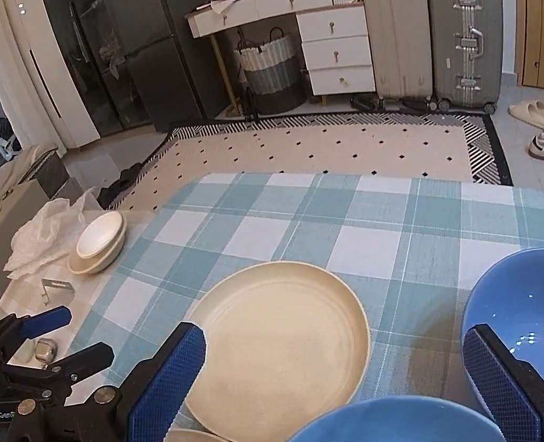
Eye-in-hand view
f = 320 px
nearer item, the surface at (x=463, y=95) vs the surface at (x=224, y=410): the surface at (x=224, y=410)
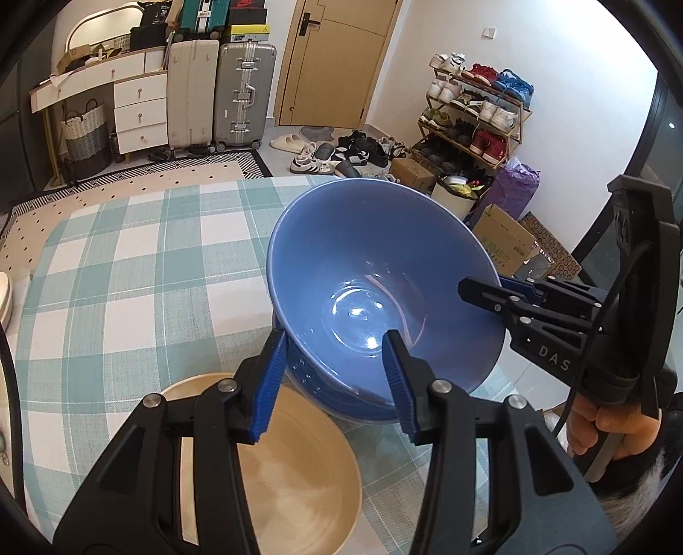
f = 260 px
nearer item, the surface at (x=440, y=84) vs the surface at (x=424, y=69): the surface at (x=440, y=84)
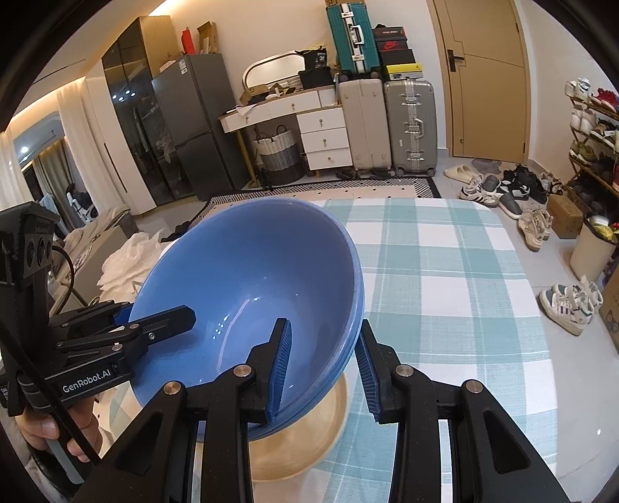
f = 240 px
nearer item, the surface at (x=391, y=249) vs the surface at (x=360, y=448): the surface at (x=360, y=448)
